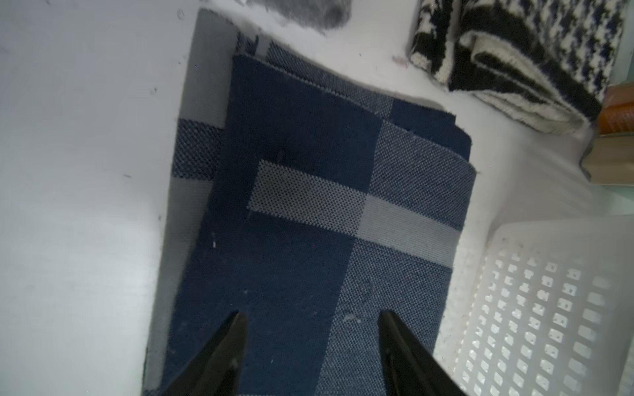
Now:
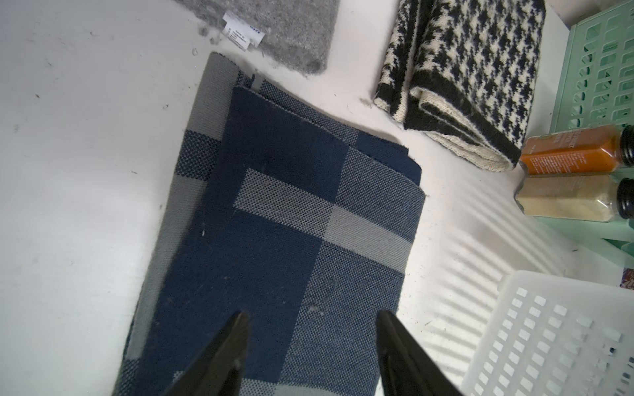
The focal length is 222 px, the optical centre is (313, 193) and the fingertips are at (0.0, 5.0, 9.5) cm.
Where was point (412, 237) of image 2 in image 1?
[461, 224]
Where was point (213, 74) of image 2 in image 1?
[205, 39]
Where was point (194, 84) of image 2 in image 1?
[183, 56]
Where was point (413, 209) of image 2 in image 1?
[463, 191]
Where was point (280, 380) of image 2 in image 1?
[316, 394]
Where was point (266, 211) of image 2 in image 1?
[286, 210]
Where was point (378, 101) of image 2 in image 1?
[416, 57]
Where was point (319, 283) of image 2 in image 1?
[354, 288]
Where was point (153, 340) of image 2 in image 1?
[171, 369]
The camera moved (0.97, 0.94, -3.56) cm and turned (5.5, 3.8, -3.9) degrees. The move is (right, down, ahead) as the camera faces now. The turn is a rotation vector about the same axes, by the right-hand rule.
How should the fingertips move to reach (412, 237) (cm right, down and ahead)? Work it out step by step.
Same point in image 1: (461, 224)
Lens distortion: small
With the camera's turn undone = (461, 224) rotated by (-5.5, -3.8, 3.9) degrees = (440, 254)
Shift in x = 440 - 412 = 28 px
Pixels from centre = 440 - 313 = 127 px
Depth = (focal length * move right - pixels from centre * move ahead) / shift = (222 * 0.97 - 127 * (-3.56)) / 28 = (215.34 - (-452.12)) / 28 = 667.46 / 28 = 23.8 cm
Right of the camera ≈ 10.6 cm
Down from the camera ≈ 4.4 cm
Offset = (right, down, depth) - fingertips = (10.6, 4.4, 23.8) - (0.0, 5.0, 9.5) = (10.6, -0.6, 14.3) cm
If I closed now, would that point be between the fingertips? no
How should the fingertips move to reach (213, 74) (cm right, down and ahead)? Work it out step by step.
Same point in image 1: (205, 39)
Lens distortion: small
With the camera's turn undone = (205, 39) rotated by (-5.5, -3.8, 3.9) degrees = (203, 57)
Shift in y = 57 - 74 = -17 px
Pixels from centre = 57 - 193 = -136 px
Depth = (focal length * move down - pixels from centre * move ahead) / shift = (222 * 0.94 - (-136) * (-3.56)) / (-17) = (208.68 - 484.16) / (-17) = -275.48 / (-17) = 16.2 cm
Right of the camera ≈ -7.3 cm
Down from the camera ≈ -8.2 cm
Offset = (right, down, depth) - fingertips = (-7.3, -8.2, 16.2) - (0.0, 5.0, 9.5) = (-7.3, -13.2, 6.7) cm
If I closed now, would that point be between the fingertips? no
